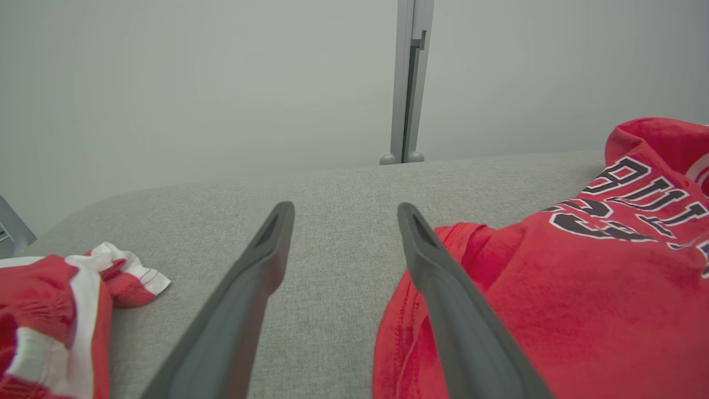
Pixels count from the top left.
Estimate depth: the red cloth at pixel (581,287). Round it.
It's about 15 centimeters away.
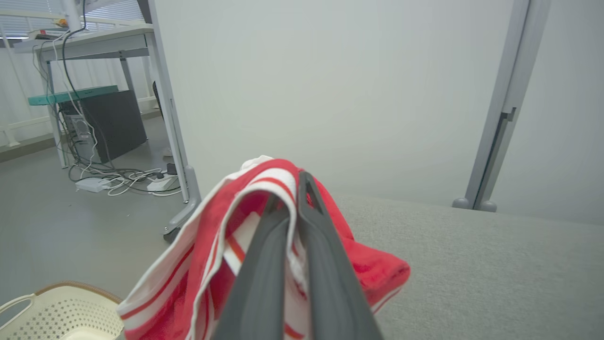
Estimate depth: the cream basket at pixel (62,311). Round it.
It's about 52 centimeters away.
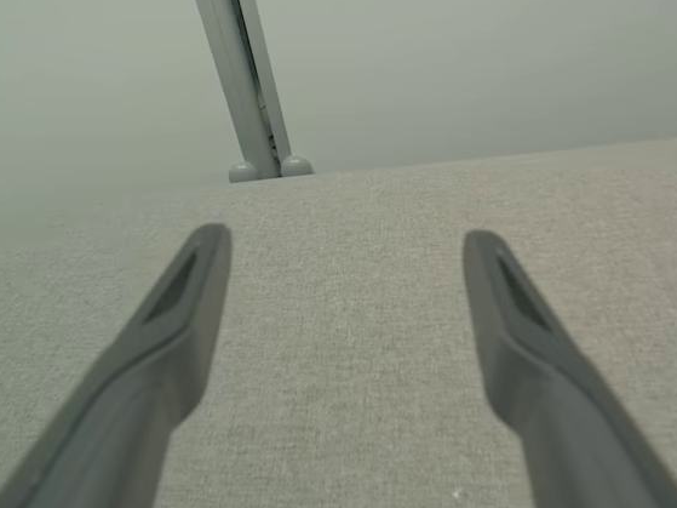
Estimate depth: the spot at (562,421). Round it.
It's about 7 centimeters away.
